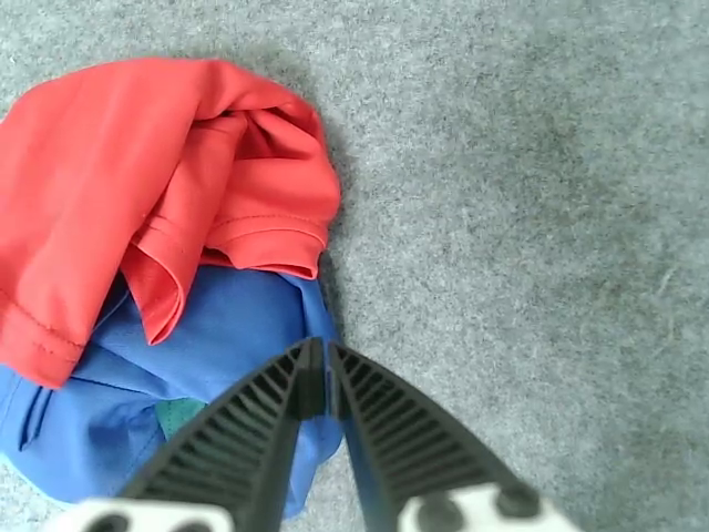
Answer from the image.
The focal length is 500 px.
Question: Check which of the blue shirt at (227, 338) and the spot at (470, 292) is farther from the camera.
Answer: The farther one is the spot at (470, 292).

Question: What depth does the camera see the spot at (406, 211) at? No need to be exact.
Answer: Maybe 28 centimeters.

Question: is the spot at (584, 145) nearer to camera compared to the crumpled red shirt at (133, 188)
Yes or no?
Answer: No

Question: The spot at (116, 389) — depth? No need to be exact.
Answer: It's 21 centimeters away.

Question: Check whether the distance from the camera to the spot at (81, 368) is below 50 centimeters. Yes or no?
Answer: Yes

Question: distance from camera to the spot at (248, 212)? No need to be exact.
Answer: About 23 centimeters from the camera.

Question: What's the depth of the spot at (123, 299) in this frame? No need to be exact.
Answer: Looks like 22 centimeters.

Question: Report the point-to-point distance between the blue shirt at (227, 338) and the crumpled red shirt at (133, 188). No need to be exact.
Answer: About 7 centimeters apart.

